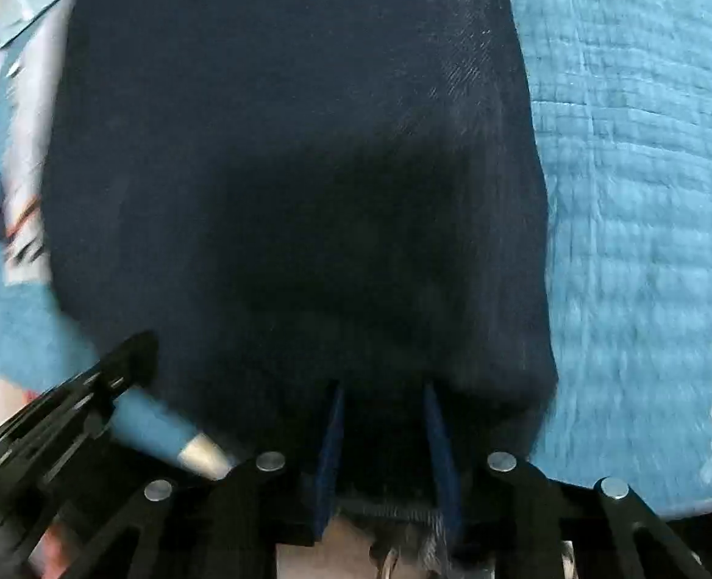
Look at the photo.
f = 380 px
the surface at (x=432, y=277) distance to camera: 5.8 in.
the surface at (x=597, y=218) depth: 4.7 in.
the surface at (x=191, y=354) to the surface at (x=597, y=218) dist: 7.9 in.
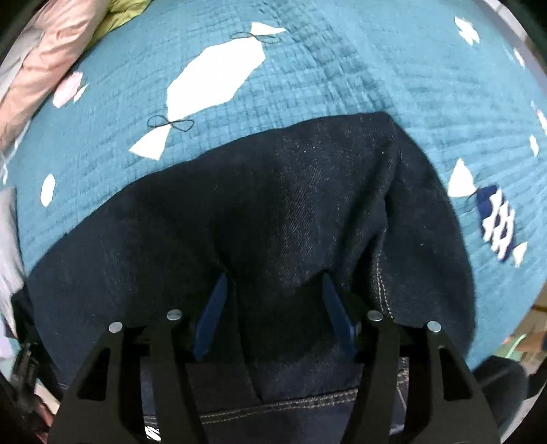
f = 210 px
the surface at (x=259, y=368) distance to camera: 3.8 in.
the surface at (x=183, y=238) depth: 4.5 in.
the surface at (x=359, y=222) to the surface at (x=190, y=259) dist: 3.8 in.
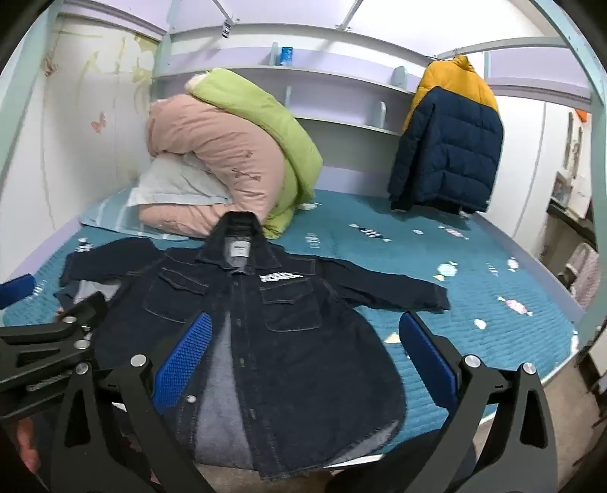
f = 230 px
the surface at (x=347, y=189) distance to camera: 49.6 in.
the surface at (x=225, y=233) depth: 24.2 in.
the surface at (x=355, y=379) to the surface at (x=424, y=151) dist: 35.0 in.
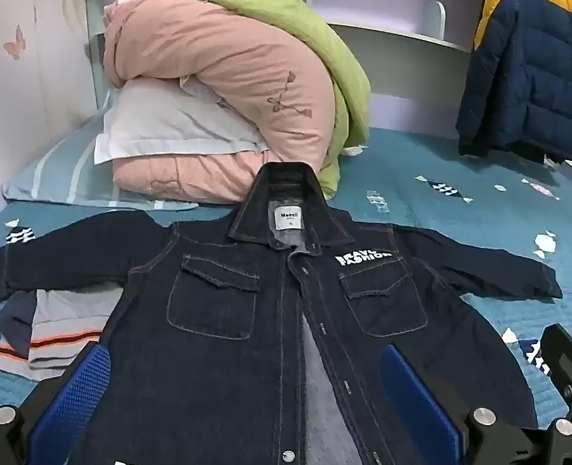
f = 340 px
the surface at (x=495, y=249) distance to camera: 25.5 in.
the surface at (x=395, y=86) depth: 44.6 in.
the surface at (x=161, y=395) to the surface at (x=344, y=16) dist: 46.2 in.
